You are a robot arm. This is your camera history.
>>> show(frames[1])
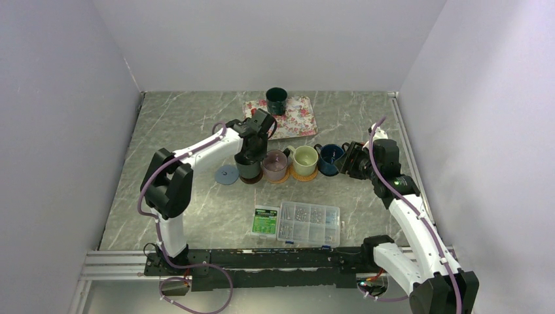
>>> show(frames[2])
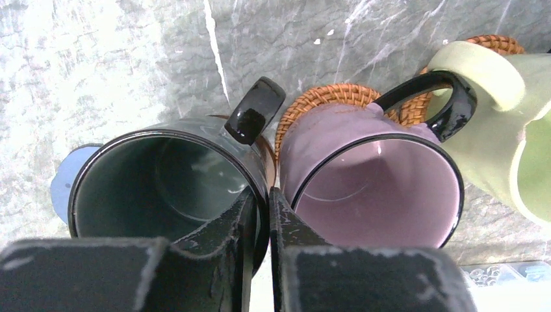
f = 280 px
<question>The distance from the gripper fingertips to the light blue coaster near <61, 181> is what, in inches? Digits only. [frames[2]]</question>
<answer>6.8</answer>
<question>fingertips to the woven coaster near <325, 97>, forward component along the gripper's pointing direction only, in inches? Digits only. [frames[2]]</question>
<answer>3.2</answer>
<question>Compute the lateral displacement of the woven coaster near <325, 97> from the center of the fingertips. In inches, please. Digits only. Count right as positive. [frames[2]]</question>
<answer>1.7</answer>
